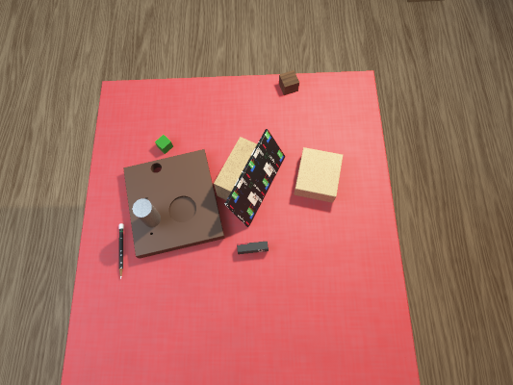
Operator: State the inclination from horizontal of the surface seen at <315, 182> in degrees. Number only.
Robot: 0
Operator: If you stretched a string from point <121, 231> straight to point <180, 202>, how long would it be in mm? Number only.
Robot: 113
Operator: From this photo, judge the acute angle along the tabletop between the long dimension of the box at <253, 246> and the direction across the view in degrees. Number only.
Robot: 7
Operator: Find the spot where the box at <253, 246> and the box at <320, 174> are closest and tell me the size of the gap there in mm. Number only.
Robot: 98
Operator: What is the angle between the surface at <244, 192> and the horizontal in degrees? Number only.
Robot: 63
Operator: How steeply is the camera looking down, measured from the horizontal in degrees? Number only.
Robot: 70
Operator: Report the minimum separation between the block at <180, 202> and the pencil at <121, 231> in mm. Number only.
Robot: 18
